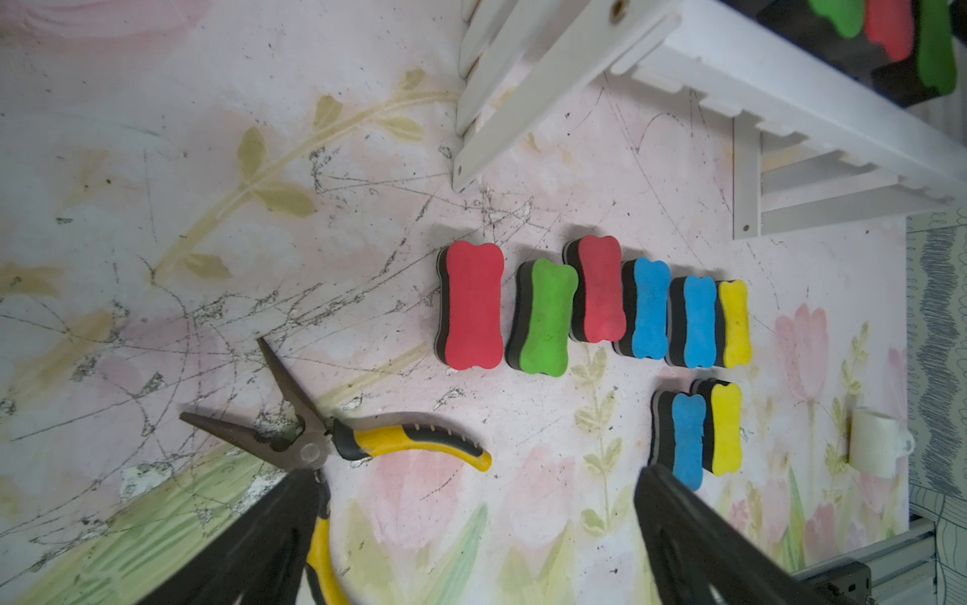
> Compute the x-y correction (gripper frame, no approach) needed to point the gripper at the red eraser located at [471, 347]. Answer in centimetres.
0.3 cm left and 2.9 cm down
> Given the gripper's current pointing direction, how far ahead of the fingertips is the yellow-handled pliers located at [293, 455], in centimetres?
5.7 cm
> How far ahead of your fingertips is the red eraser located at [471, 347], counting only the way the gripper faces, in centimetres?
10.4 cm
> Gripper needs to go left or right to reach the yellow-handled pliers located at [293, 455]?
left
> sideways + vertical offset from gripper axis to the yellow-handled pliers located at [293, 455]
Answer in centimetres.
9.3 cm left and 5.7 cm down
